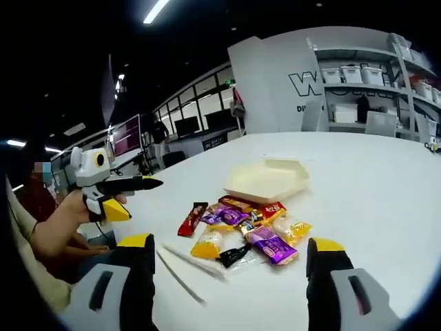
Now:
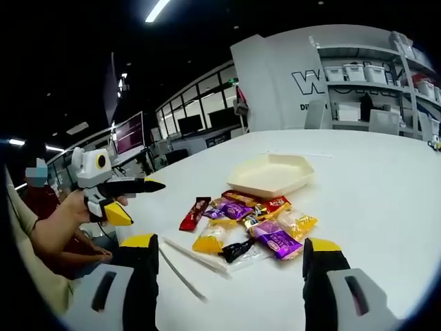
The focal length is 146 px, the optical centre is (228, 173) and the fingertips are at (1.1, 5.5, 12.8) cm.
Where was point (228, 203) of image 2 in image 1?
[225, 208]
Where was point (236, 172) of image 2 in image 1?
[232, 177]
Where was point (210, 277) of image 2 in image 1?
[208, 282]
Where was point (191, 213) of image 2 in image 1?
[188, 218]
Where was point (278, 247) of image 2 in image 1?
[273, 253]
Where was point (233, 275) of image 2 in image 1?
[231, 280]
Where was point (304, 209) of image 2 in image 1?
[299, 215]
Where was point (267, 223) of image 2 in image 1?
[263, 229]
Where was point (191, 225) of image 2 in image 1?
[189, 230]
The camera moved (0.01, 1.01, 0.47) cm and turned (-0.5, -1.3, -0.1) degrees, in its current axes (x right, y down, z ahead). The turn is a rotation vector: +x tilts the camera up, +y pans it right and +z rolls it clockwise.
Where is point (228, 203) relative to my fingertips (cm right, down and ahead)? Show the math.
In image 1: (225, 208)
Lens distortion: small
Corrected for the turn = (225, 208) rotated by (0.5, 1.3, 0.1) degrees = (228, 207)
Shift in y = 207 - 203 = 4 px, too small to triangulate
Depth: about 27.1 cm
Right of the camera = (x - centre x) * depth / focal length = (228 - 228) * 27.1 / 146 = 0.0 cm
Down from the camera = (y - centre y) * depth / focal length = (203 - 173) * 27.1 / 146 = 5.6 cm
From the fingertips = (right, down, depth) - fingertips = (0.0, 5.6, 27.1) - (1.1, 5.5, 12.8) = (-1.1, 0.1, 14.3) cm
Would the fingertips close on that exact spot? no
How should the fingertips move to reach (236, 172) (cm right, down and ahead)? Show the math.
In image 1: (232, 177)
Lens distortion: small
Corrected for the turn = (232, 177) rotated by (0.5, 1.3, 0.1) degrees = (235, 176)
Shift in y = 176 - 172 = 4 px, too small to triangulate
Depth: about 37.5 cm
Right of the camera: about 2.0 cm
Down from the camera: about -0.1 cm
From the fingertips = (right, down, depth) - fingertips = (2.0, -0.1, 37.5) - (1.1, 5.5, 12.8) = (0.9, -5.6, 24.7) cm
Would the fingertips close on that exact spot? no
